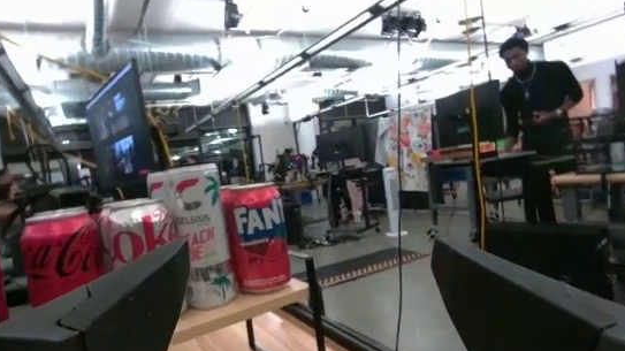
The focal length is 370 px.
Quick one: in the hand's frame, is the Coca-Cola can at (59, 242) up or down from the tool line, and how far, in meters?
0.108 metres down

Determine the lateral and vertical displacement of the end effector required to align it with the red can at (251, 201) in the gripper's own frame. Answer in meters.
0.044 metres left, then 0.106 metres down

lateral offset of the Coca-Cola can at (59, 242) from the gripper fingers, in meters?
0.212 metres left

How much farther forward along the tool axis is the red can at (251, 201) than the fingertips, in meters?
approx. 0.286 metres

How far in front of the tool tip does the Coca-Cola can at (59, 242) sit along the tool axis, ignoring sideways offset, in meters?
approx. 0.198 metres

